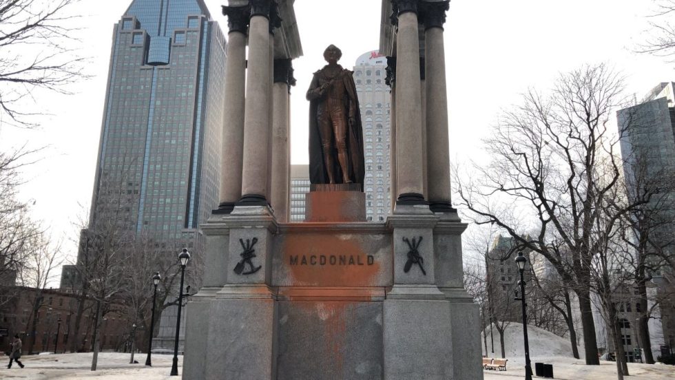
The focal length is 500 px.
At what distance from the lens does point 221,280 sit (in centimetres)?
1139

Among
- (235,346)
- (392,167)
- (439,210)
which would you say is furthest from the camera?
(392,167)

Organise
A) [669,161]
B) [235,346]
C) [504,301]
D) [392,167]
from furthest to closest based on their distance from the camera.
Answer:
1. [504,301]
2. [669,161]
3. [392,167]
4. [235,346]

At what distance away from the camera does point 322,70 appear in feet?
44.0

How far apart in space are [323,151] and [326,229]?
2.73 m

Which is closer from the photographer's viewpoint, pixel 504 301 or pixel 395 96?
pixel 395 96

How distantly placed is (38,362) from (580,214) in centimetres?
3354

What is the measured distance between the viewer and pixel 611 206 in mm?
25531

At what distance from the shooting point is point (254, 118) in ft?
38.0

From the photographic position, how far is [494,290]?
54125mm

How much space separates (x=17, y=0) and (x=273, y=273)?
8634 mm

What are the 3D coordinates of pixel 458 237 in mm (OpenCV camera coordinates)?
(2738, 1069, 11320)

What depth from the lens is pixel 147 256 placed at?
5159 cm

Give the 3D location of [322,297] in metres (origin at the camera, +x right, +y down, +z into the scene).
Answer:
(-0.31, 2.24, 10.44)

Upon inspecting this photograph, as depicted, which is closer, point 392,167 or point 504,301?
point 392,167

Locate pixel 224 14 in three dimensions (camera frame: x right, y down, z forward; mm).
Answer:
(-2995, -4633, 13211)

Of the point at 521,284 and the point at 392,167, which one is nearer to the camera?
the point at 392,167

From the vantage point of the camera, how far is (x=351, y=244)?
11.0 metres

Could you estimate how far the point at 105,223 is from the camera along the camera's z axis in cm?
3678

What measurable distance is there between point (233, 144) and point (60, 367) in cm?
2270

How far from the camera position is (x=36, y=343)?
76438 millimetres

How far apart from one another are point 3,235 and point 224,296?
89.1 feet

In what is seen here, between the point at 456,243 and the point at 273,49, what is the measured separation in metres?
7.02
